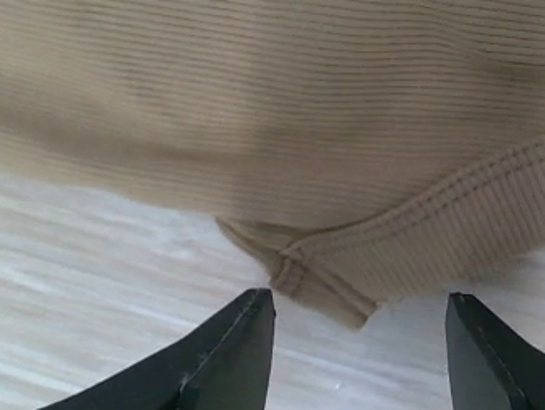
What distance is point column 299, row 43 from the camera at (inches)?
5.5
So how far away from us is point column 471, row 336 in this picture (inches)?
4.4
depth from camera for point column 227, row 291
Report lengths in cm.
17.0
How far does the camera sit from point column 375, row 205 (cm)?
14.8
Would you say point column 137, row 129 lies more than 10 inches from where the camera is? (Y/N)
N
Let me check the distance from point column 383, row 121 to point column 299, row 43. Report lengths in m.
0.024
